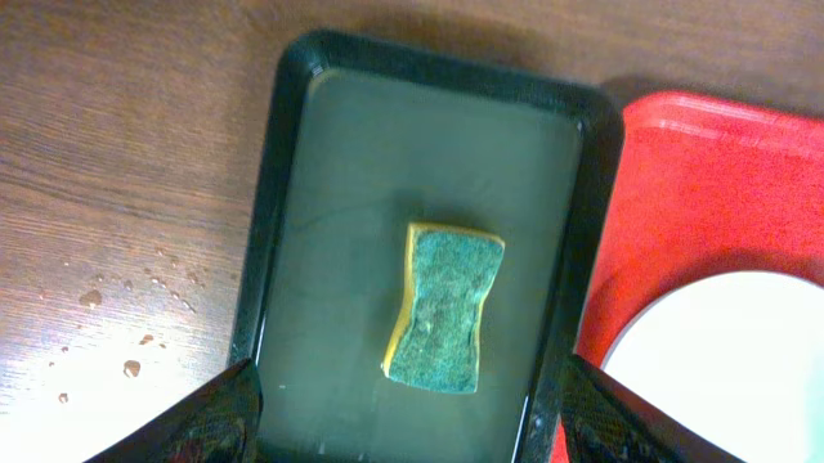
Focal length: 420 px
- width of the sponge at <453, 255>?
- ~5 centimeters
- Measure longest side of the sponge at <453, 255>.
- ~9 centimeters
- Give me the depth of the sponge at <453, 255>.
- ~24 centimeters
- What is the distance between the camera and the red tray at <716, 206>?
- ~27 centimeters
